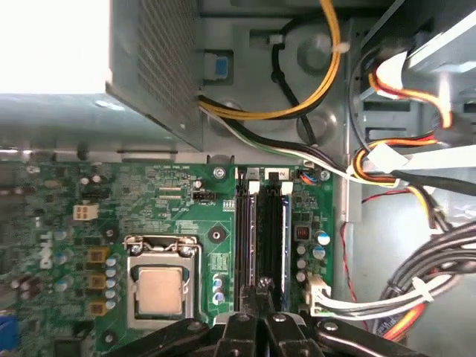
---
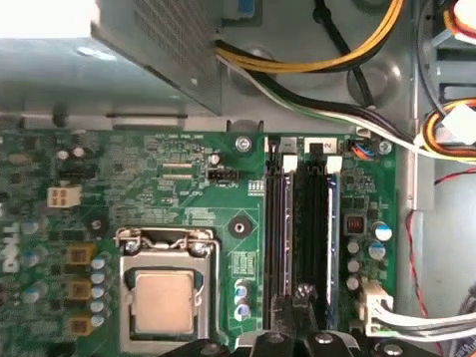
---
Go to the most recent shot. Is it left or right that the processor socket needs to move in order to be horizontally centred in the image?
right
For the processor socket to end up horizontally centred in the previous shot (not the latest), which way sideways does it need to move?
right
